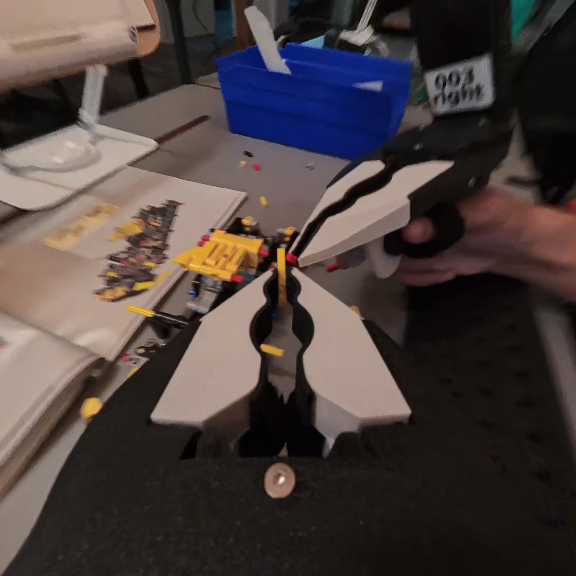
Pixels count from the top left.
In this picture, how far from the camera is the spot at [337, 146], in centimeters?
44.0
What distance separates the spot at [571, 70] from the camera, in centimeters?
86.0
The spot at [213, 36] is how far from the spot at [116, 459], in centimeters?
601.0
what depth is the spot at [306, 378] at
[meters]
0.073
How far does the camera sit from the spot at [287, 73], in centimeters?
39.0
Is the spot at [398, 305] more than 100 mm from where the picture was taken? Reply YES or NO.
YES
